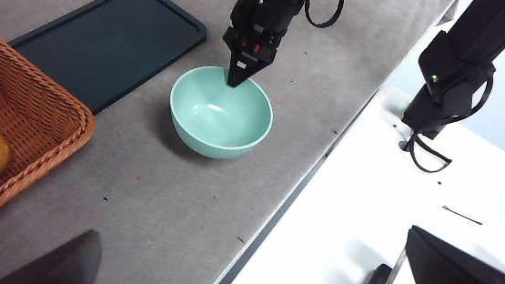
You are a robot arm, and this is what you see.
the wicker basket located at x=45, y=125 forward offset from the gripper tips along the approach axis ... 0.350 m
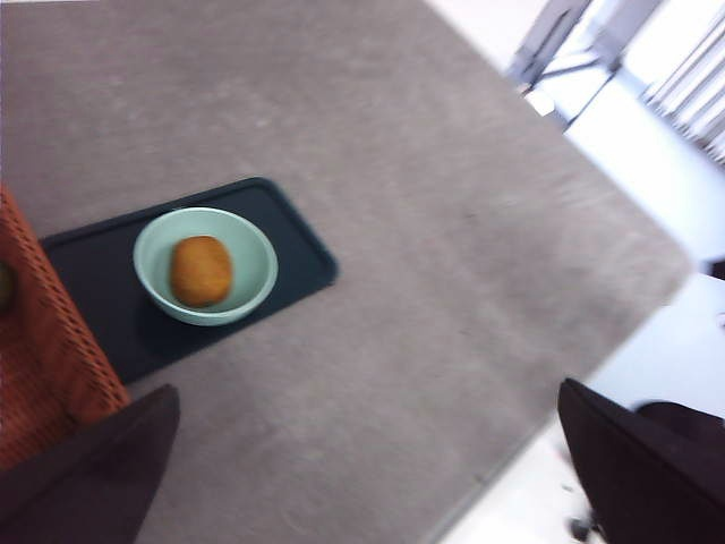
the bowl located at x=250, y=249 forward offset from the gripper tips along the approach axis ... 0.387 m
